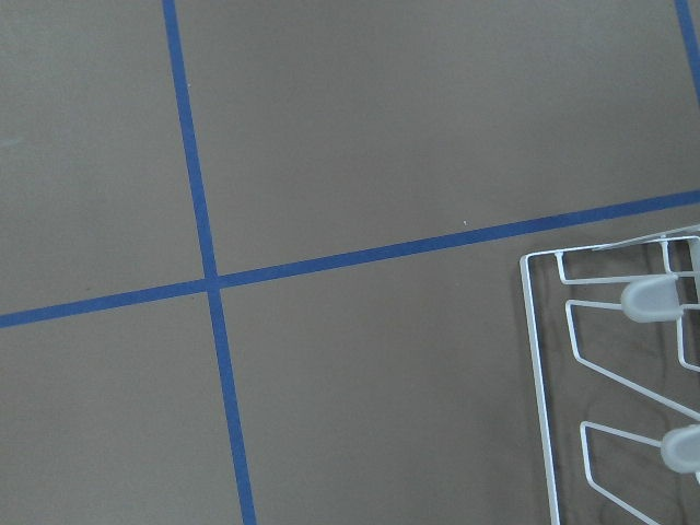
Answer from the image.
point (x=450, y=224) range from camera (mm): 395
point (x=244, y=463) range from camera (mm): 389
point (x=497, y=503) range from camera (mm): 379
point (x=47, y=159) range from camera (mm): 410
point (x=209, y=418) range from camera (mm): 392
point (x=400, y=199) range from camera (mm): 397
